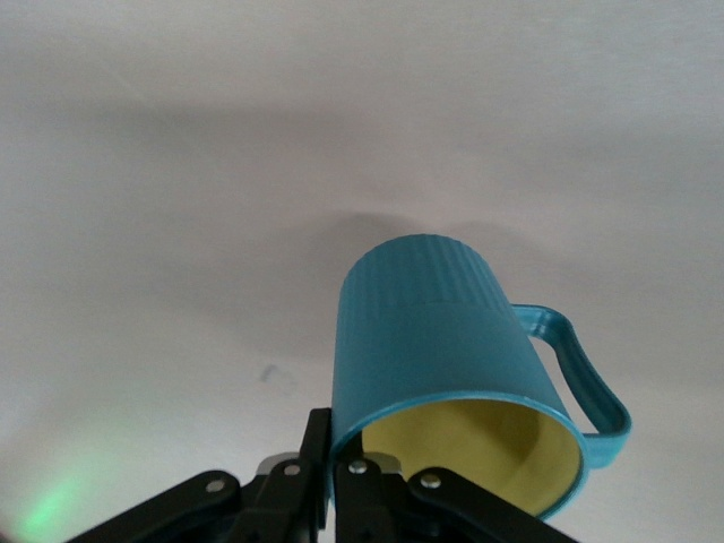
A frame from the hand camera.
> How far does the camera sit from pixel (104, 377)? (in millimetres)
about 348 millimetres
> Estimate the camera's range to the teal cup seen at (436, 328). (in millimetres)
about 135 millimetres
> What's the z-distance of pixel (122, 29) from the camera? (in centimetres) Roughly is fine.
about 24 centimetres
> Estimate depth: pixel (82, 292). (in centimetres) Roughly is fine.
about 32 centimetres
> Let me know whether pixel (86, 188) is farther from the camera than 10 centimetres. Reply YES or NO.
YES
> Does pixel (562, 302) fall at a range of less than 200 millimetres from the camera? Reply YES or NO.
NO
